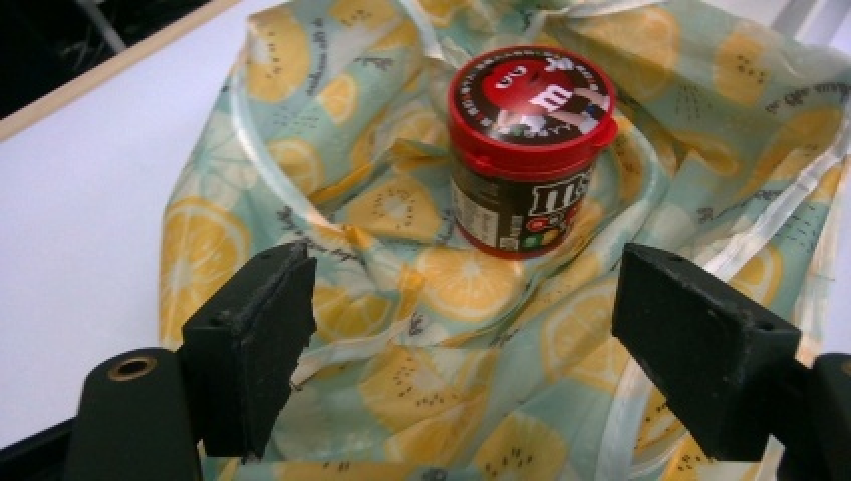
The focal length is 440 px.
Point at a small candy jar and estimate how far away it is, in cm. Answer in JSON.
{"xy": [526, 151], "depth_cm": 15.3}
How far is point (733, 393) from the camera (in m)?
0.07
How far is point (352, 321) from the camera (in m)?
0.14
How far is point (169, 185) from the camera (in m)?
0.26
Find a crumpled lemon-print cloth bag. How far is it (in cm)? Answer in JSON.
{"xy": [422, 331], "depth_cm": 19.5}
